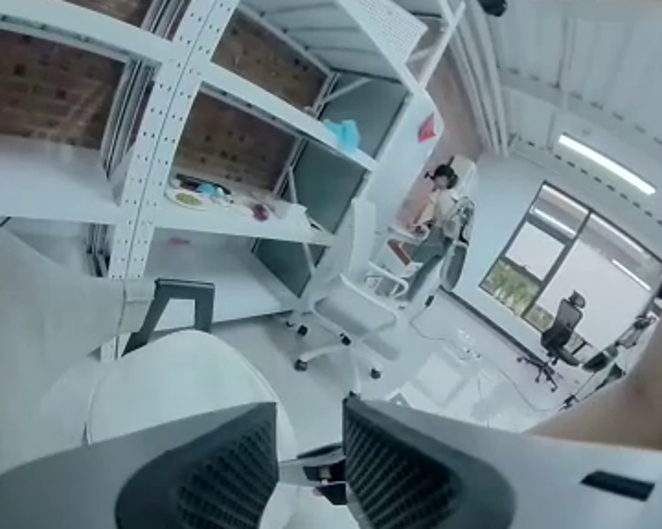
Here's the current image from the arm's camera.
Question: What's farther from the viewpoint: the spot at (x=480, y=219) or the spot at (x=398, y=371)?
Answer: The spot at (x=480, y=219).

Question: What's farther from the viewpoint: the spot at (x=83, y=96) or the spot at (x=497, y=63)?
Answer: The spot at (x=497, y=63).

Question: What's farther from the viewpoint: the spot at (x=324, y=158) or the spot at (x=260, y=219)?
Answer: The spot at (x=324, y=158).

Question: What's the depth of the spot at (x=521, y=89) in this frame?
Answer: 2.49 metres.

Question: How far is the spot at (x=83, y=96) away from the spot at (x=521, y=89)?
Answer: 3.78 metres.

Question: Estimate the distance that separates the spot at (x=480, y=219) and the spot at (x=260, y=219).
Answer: 4.64 metres.

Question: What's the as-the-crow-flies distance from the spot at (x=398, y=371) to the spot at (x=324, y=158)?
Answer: 1.49 metres.

